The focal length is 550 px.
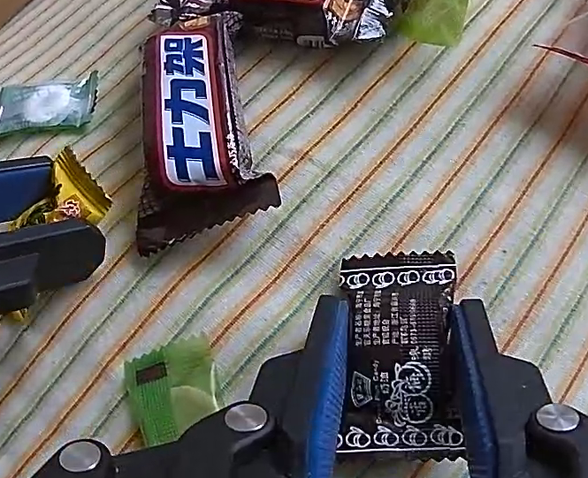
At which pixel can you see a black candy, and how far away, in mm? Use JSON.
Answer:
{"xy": [398, 352], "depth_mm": 119}

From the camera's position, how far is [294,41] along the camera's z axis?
172 mm

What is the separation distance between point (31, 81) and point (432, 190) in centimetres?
15.7

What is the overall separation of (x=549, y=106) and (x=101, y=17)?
17.4cm

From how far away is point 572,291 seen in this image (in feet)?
0.409

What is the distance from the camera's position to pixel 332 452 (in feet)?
0.290

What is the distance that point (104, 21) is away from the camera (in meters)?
0.198

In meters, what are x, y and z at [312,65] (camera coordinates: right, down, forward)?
(0.005, -0.056, 0.169)

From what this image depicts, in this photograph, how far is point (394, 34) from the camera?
169 millimetres

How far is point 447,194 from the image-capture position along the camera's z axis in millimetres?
142

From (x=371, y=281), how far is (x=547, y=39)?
104mm

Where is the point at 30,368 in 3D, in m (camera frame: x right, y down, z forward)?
(-0.077, 0.038, 0.141)

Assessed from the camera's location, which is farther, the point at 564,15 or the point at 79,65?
the point at 79,65

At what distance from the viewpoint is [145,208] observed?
0.145 m

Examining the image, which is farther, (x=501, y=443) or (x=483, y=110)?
(x=483, y=110)

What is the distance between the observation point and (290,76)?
0.553 ft

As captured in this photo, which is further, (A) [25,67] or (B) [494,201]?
(A) [25,67]

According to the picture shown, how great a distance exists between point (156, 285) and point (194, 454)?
74mm
